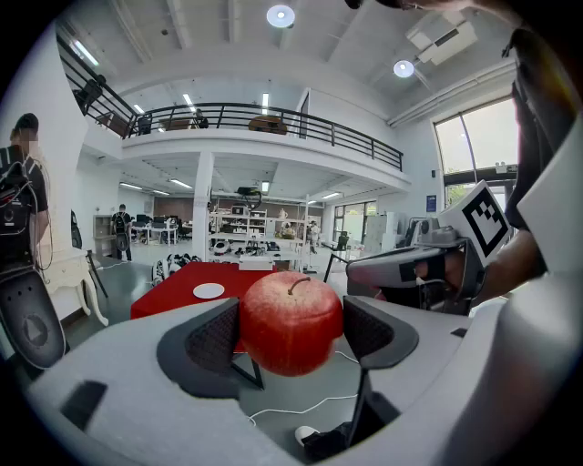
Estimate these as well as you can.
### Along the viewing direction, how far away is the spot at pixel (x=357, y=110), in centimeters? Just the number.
320.2

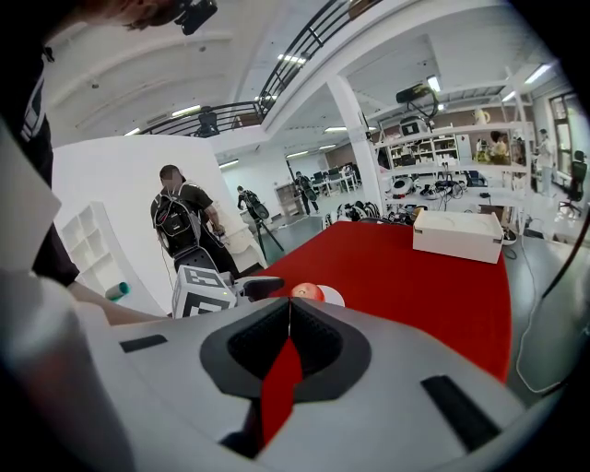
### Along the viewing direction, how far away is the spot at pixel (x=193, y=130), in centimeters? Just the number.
279.5

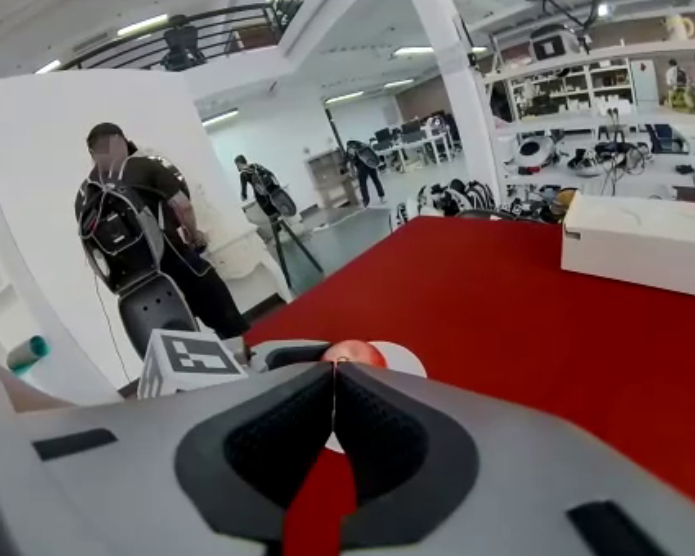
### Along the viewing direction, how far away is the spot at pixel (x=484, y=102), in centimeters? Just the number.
153.0

